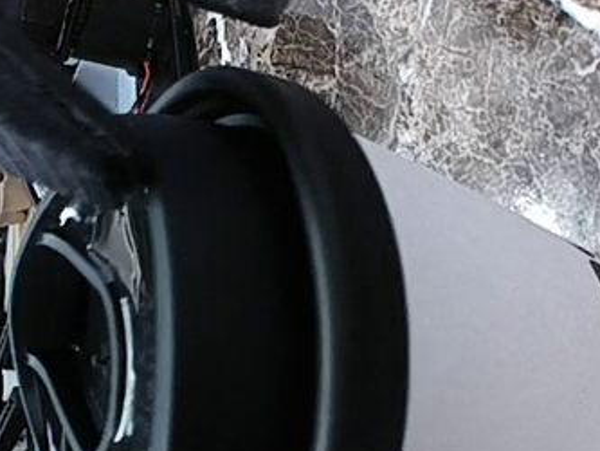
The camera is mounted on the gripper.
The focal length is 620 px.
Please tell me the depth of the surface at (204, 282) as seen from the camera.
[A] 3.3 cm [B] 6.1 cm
B
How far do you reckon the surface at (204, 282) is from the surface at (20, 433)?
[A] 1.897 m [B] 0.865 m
B
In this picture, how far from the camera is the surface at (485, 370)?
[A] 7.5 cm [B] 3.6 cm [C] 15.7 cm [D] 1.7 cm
A
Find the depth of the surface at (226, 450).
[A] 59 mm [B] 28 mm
A
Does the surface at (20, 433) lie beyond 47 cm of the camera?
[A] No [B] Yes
B
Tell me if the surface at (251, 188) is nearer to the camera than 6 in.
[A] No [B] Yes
B
